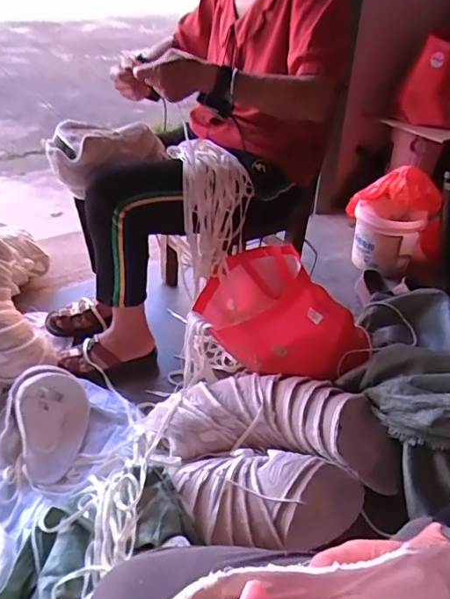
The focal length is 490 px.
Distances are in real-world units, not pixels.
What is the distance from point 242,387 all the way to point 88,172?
50.9cm

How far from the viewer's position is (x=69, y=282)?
4.951 feet

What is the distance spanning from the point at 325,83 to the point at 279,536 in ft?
2.43

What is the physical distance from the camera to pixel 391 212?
1549 mm

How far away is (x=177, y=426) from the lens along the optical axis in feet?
2.85

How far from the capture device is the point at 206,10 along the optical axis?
1114mm

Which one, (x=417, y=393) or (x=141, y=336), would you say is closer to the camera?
(x=417, y=393)

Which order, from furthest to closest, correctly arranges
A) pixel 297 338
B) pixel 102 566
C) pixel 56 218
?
pixel 56 218 → pixel 297 338 → pixel 102 566

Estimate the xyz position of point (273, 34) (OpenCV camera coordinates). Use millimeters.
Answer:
(95, -513, 961)

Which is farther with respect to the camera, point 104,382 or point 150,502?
point 104,382

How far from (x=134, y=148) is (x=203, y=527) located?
74.0 cm

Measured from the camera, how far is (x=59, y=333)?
126.3cm

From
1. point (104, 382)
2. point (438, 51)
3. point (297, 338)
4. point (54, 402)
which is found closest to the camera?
point (297, 338)

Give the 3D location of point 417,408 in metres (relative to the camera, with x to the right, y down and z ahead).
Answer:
(0.332, 0.190, 0.833)

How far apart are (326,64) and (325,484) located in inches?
29.72

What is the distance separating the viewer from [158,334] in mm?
1330

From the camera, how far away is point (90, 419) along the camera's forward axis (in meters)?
1.03

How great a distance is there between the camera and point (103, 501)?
0.80 meters

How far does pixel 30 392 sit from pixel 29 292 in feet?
1.69

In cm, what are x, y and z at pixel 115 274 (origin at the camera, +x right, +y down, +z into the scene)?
(-22.2, -5.0, 100.8)

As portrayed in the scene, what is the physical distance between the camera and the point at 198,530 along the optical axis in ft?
2.44

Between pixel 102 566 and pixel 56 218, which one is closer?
pixel 102 566

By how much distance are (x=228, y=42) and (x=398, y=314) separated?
691 mm
